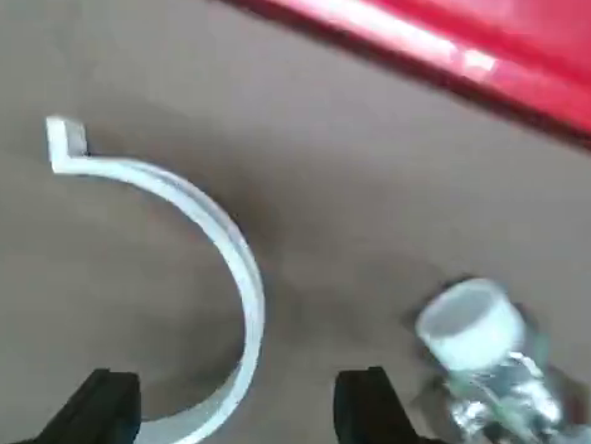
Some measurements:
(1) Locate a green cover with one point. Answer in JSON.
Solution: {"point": null}
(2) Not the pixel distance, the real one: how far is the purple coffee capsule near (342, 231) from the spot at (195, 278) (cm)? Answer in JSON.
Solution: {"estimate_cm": null}
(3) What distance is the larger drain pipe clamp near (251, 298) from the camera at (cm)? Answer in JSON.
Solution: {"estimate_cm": 22.5}
